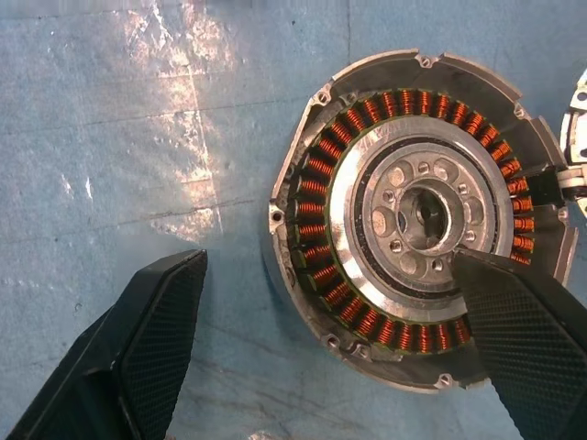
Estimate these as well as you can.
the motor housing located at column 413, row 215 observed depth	11.4 centimeters
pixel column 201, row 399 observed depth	10.8 centimeters
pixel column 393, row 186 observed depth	10.7 centimeters
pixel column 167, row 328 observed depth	7.3 centimeters
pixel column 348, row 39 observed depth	13.1 centimeters
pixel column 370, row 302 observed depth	10.3 centimeters
